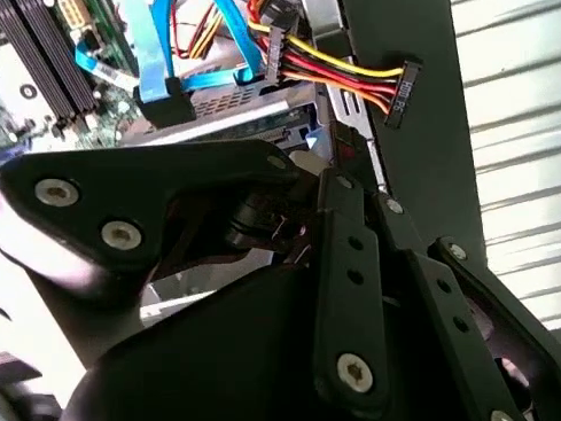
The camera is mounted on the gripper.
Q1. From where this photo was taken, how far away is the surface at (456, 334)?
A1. 3.2in

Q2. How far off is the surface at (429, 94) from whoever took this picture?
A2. 6.5in

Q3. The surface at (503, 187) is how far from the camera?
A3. 15.0in

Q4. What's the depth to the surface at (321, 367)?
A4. 2.5in

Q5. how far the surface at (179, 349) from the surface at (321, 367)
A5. 0.8in

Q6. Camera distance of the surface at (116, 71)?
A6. 10.7in

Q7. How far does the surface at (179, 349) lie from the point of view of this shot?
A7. 2.6in

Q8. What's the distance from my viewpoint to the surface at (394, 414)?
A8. 2.8in

